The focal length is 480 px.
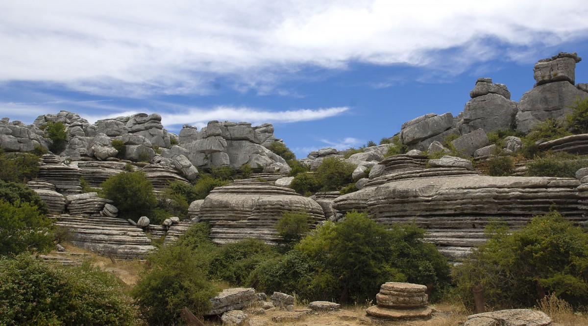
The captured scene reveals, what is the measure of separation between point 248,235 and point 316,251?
5.53 m

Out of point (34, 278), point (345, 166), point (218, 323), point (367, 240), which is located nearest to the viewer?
point (34, 278)

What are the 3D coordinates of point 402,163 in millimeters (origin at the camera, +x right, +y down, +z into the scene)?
(5193, 23, 23141)

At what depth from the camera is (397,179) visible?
2012 centimetres

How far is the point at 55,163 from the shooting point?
3606 centimetres

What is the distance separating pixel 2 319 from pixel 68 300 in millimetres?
1160

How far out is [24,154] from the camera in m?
36.2

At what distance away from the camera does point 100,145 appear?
42656 mm

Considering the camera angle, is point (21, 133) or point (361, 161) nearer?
point (361, 161)

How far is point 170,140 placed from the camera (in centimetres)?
5572

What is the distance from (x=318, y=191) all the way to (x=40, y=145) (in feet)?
98.5

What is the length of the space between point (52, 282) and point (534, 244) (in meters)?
11.0

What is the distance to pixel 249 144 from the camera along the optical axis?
45156mm

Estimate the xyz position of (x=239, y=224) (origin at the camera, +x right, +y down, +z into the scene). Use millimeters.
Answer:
(-2447, 2768, 21859)

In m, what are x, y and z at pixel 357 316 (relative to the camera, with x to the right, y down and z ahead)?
(1.61, 3.85, 12.14)

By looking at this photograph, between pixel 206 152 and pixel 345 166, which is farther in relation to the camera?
pixel 206 152

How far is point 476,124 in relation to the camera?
37.8m

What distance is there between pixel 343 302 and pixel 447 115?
28.3 meters

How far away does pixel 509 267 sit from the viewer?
1224cm

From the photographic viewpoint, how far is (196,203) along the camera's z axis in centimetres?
2569

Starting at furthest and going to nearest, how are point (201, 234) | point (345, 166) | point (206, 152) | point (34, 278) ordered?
point (206, 152), point (345, 166), point (201, 234), point (34, 278)

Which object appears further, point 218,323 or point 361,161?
point 361,161

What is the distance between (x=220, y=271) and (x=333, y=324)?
7863 millimetres
